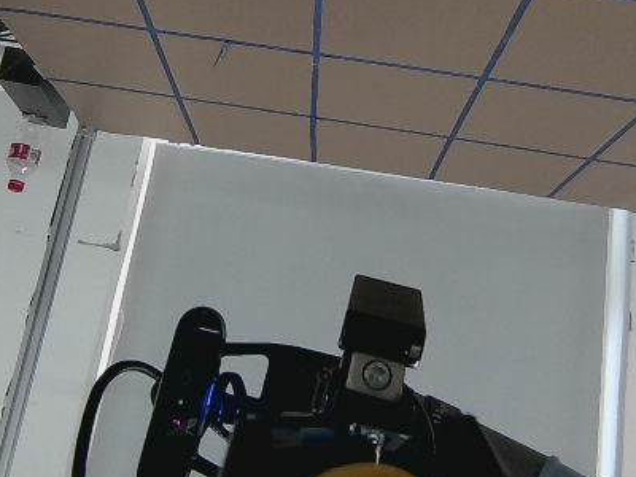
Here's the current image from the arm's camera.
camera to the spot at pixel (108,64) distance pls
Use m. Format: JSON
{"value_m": 1.165}
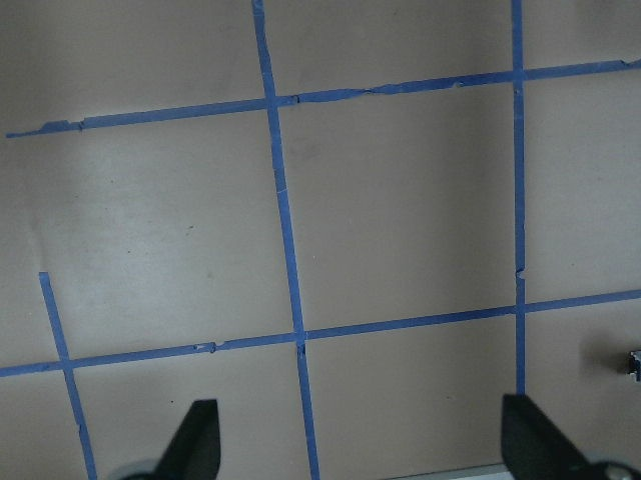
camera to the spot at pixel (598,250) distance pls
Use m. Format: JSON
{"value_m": 0.491}
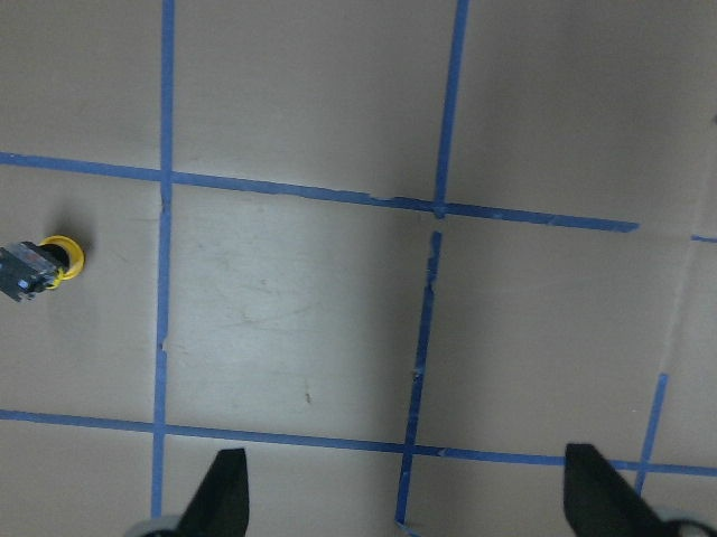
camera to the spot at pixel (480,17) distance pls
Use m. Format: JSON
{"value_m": 0.438}
